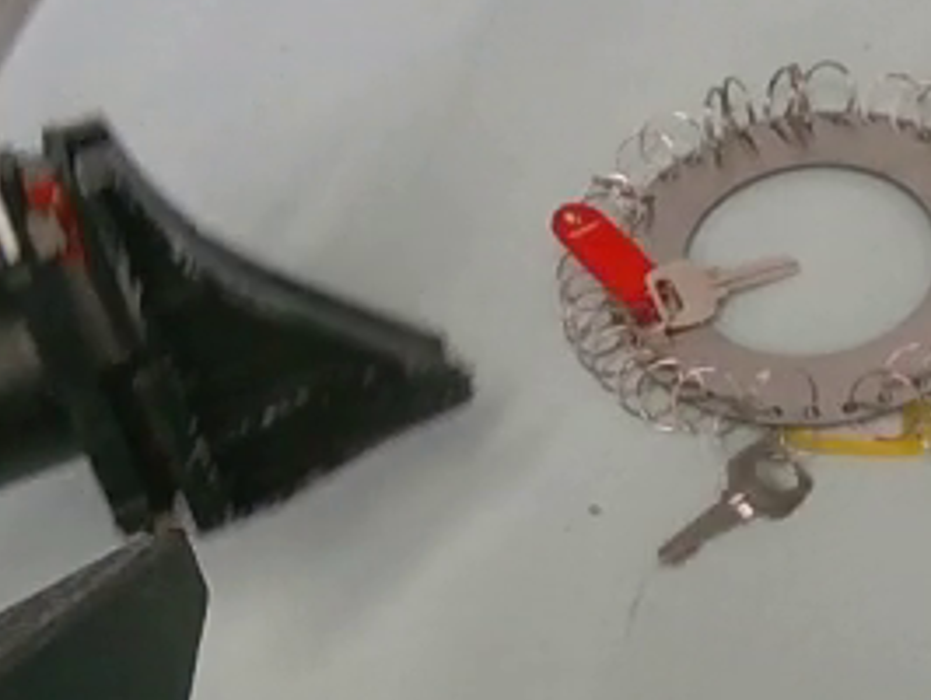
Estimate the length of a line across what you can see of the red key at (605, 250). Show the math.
Actual size ≈ 4.7 cm
Endpoints: (562, 207), (654, 298)
Size in pixels = √((654 - 562)² + (298 - 207)²) = 129 px
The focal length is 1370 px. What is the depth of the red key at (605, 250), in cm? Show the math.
Distance from the camera = focal length · actual size / size in pixels = 1370 · 4.7 / 129 = 49.9 cm
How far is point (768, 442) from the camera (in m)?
0.435
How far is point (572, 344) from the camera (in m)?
0.473
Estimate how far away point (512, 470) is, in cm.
44.8
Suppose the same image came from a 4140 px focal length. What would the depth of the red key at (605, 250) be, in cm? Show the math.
Distance from the camera = focal length · actual size / size in pixels = 4140 · 4.7 / 129 = 150.8 cm
